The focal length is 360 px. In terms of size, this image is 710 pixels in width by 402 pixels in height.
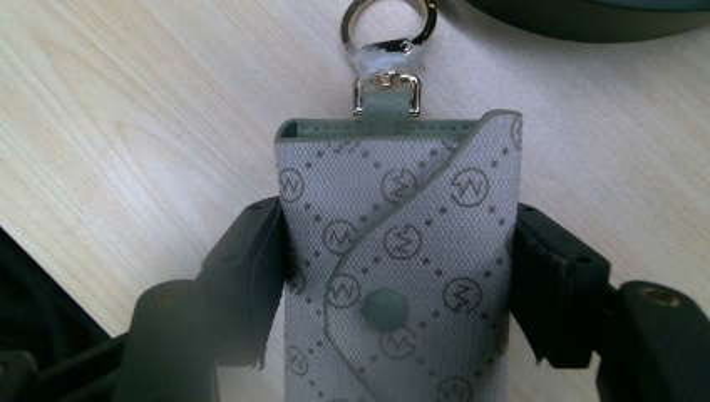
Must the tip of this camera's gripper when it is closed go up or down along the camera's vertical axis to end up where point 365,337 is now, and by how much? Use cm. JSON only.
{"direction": "down", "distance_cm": 2.0}

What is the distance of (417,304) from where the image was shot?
7.3cm

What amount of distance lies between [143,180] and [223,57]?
0.180ft

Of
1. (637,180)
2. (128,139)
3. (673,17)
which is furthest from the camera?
(128,139)

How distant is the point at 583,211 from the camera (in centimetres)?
11.4

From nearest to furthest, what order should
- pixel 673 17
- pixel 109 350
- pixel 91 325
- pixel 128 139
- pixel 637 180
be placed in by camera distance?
pixel 109 350 < pixel 673 17 < pixel 637 180 < pixel 128 139 < pixel 91 325

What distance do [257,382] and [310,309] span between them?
0.083m

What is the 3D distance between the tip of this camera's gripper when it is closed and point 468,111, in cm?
4.5

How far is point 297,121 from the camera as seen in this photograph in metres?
0.088

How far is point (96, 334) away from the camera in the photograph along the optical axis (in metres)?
0.190

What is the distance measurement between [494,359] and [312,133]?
0.065 meters

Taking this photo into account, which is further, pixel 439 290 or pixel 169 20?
pixel 169 20

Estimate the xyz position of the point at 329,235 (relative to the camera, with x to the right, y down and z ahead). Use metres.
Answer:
(-0.005, 0.007, 0.077)

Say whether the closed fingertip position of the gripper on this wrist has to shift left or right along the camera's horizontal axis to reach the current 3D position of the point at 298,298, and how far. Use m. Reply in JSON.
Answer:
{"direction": "left", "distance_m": 0.021}

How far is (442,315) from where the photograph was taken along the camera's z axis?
73 millimetres

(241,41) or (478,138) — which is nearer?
(478,138)

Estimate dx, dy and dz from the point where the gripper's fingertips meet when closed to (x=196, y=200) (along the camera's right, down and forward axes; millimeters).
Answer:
(-67, -9, 21)

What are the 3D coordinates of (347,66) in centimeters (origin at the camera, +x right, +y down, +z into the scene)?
(-0.2, -4.4, 11.7)

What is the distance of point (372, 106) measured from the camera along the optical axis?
0.081 meters

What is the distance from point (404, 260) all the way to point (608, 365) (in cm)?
3.9

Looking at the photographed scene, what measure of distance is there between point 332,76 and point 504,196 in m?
0.072

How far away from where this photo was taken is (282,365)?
14.1 cm

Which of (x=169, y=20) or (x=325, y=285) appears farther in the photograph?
(x=169, y=20)

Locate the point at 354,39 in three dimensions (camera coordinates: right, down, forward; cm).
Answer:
(0.0, -5.2, 11.5)

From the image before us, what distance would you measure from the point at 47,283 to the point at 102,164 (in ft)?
0.337

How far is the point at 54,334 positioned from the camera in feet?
0.621

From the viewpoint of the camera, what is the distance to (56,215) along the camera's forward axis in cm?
14.4
